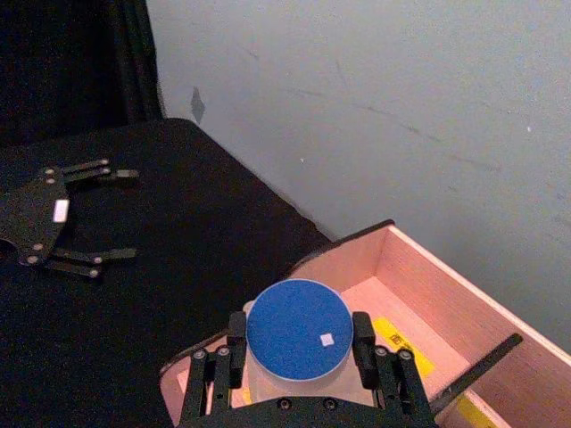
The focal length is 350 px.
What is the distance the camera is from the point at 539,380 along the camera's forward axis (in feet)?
0.643

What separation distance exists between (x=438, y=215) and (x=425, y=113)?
0.093 meters

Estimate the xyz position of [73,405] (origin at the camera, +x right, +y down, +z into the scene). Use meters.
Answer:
(-0.171, 0.156, 0.283)

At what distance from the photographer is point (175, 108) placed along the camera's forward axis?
81.8cm

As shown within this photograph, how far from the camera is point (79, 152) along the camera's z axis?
627mm

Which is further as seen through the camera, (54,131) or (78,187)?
(54,131)

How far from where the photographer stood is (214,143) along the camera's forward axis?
67.2cm

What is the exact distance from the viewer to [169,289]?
0.385 meters

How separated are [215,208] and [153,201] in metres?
0.093

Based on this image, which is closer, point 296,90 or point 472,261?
point 472,261

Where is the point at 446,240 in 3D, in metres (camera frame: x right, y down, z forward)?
(0.151, 0.024, 0.323)

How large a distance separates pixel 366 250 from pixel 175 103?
68.5 cm

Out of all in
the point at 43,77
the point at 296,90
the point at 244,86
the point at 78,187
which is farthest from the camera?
the point at 43,77

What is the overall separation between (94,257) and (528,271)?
0.331 metres

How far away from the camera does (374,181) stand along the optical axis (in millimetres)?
375

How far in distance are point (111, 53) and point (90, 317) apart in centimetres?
64.8

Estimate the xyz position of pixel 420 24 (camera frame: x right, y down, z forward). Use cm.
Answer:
(10.8, -14.9, 27.4)

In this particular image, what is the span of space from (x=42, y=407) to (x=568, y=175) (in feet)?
1.393

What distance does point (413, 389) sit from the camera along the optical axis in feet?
0.391

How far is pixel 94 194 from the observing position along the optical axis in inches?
20.46

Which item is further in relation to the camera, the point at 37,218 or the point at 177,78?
the point at 177,78

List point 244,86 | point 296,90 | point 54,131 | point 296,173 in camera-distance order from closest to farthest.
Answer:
1. point 296,90
2. point 296,173
3. point 244,86
4. point 54,131

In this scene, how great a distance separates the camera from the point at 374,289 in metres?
0.286
